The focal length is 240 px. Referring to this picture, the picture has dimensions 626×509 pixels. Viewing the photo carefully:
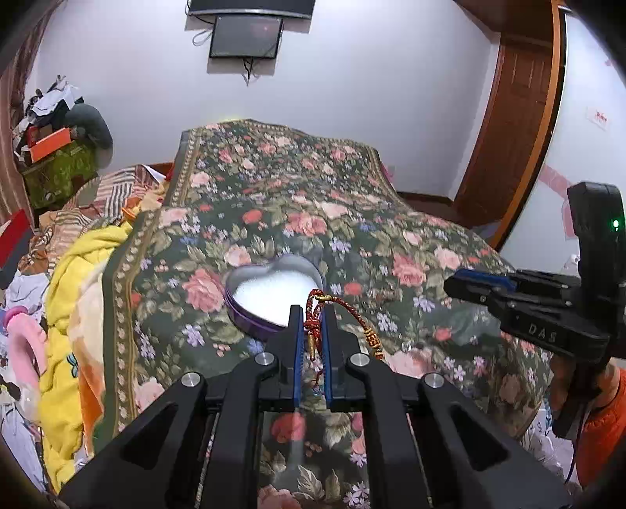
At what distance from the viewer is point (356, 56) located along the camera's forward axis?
117.4cm

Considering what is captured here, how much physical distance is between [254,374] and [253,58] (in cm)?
156.8

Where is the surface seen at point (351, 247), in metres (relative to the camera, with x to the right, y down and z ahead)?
(0.051, -0.007, 0.319)

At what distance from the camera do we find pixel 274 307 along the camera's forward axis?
0.721 ft

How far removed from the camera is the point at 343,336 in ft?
0.305

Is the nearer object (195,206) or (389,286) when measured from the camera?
(389,286)

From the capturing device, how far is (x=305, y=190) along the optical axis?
1.628 ft

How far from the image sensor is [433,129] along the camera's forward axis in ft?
5.474

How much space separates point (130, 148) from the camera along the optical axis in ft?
3.738

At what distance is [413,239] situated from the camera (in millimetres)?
350

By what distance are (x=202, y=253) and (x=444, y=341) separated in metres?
0.309

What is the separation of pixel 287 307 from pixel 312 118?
152.9 cm

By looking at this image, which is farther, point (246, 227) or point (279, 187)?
point (279, 187)

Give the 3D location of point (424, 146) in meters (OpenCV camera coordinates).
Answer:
(0.957, -0.916, 1.769)

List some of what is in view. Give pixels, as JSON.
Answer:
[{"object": "cord bracelet", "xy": [350, 307]}]

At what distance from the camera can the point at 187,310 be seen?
21.8 cm

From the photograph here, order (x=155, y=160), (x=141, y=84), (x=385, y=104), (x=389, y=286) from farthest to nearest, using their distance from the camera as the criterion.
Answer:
(x=385, y=104) > (x=155, y=160) > (x=141, y=84) > (x=389, y=286)

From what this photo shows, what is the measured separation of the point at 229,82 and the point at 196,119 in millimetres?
309
